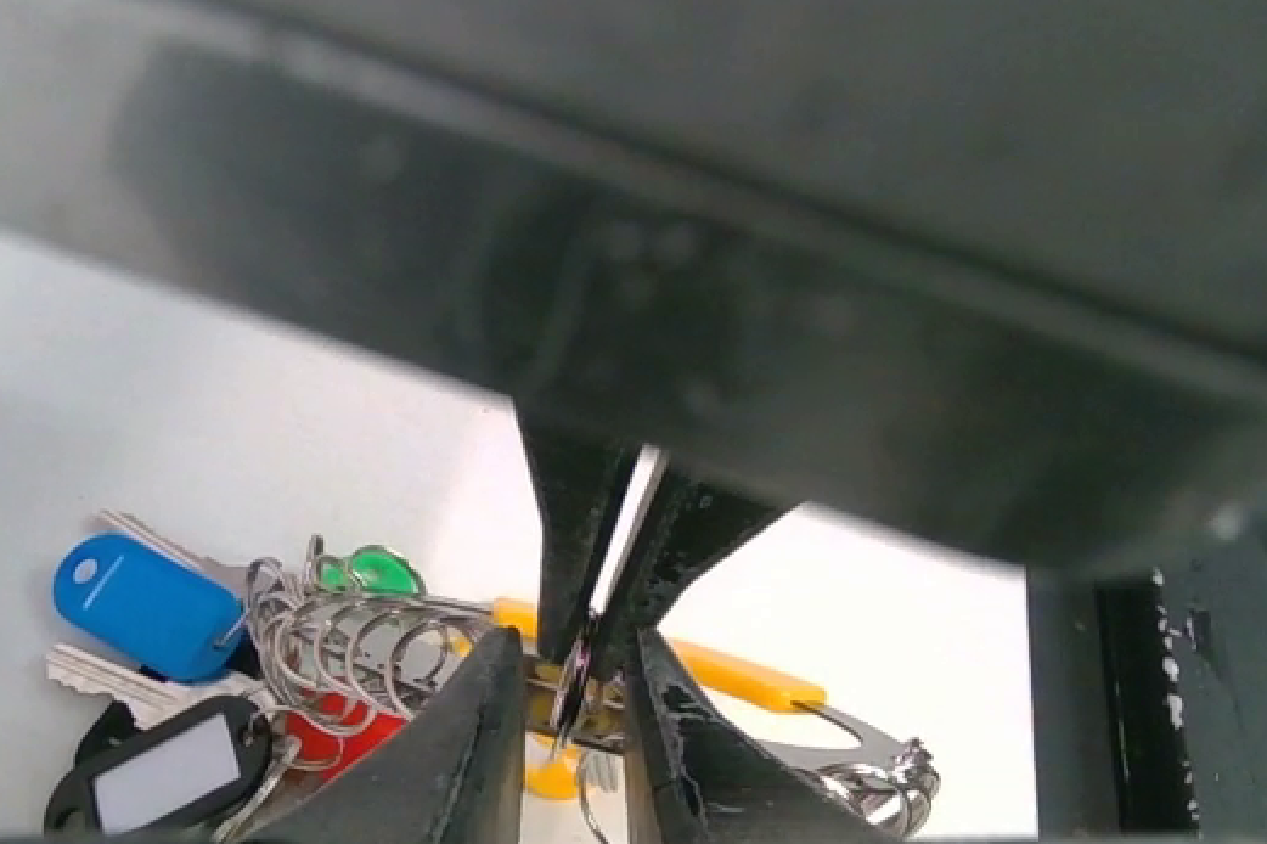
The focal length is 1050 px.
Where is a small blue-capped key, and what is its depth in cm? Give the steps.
Location: (134, 597)
Edge pixels: (61, 562), (231, 651)
Apparent size = √((231 − 61)² + (651 − 562)²) = 192 px
True size ≈ 4.0 cm
Depth = focal length × true size ÷ apparent size = 1050 × 4.0 ÷ 192 = 21.9 cm
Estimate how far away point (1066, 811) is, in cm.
27.0
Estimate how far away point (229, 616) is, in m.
0.22
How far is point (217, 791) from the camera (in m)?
0.20
